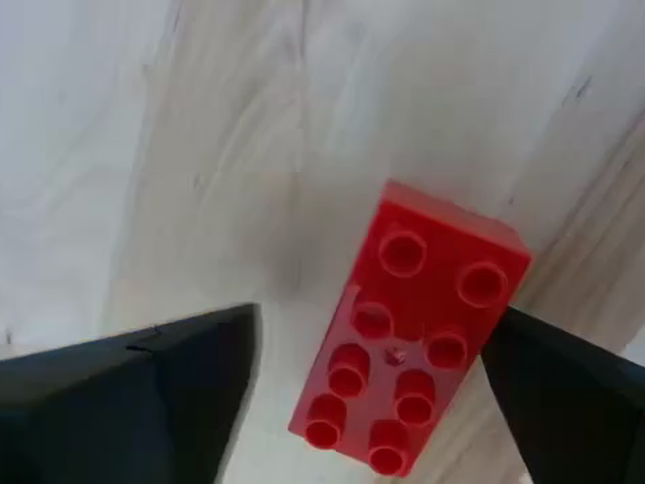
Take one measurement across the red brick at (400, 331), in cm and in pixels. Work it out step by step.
Real size ≈ 3.0 cm
Edges: (337, 306), (473, 361)
Apparent size = √((473 - 337)² + (361 - 306)²) = 147 px
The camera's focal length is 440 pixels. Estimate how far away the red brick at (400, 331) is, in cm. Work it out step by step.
Depth = focal length × real size / apparent size = 440 × 3.0 / 147 = 9.0 cm
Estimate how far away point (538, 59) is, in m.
0.086
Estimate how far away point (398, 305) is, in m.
0.089
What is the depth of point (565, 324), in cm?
10.2
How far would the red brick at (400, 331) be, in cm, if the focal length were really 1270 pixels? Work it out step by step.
Depth = focal length × real size / apparent size = 1270 × 3.0 / 147 = 25.9 cm
